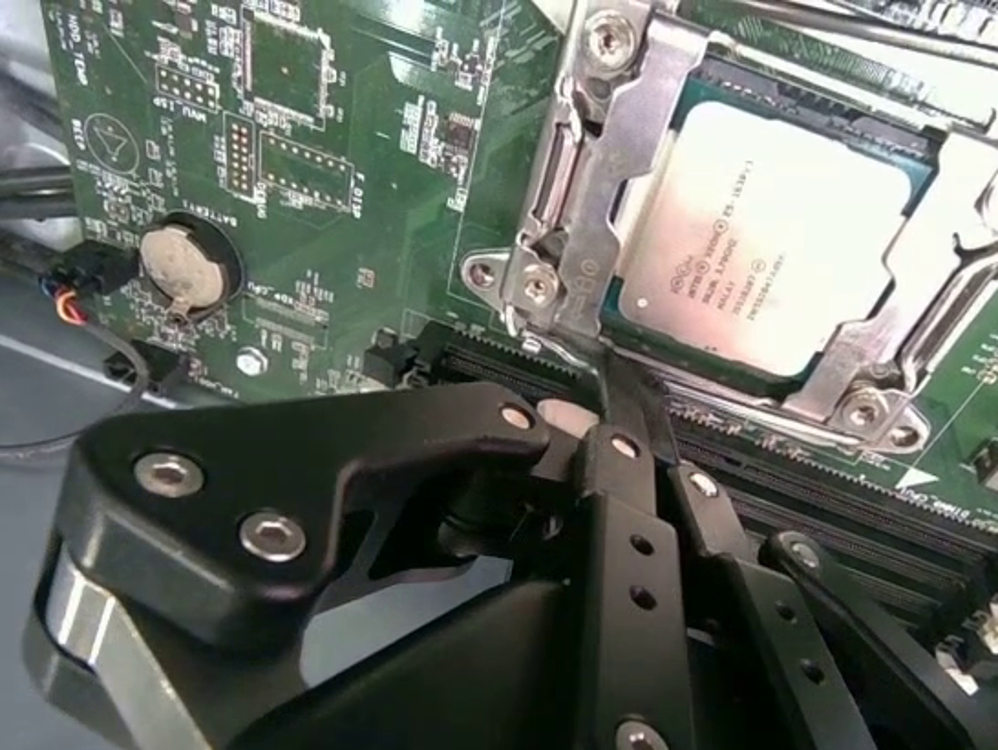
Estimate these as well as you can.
What's the depth of the flat silver-topped square cpu in this frame? Roughly is fine. Reply in plain English.
The range from the camera to the flat silver-topped square cpu is 0.13 m.
Width across the flat silver-topped square cpu, please. Roughly is fine. Reply in plain English.
The flat silver-topped square cpu has a width of 0.05 m.
